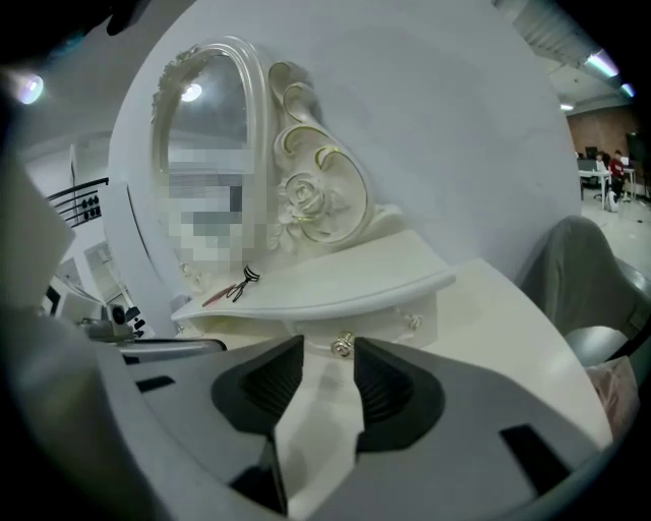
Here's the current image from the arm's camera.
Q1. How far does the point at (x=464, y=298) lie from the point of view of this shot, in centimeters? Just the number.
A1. 15.5

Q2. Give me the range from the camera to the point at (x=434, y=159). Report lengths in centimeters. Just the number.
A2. 16.9

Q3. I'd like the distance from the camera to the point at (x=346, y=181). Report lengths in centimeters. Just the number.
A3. 19.1

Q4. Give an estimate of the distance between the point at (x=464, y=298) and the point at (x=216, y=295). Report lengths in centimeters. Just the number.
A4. 43.4

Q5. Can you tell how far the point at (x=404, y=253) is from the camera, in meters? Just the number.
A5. 0.139

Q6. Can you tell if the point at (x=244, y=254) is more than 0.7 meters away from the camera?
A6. no

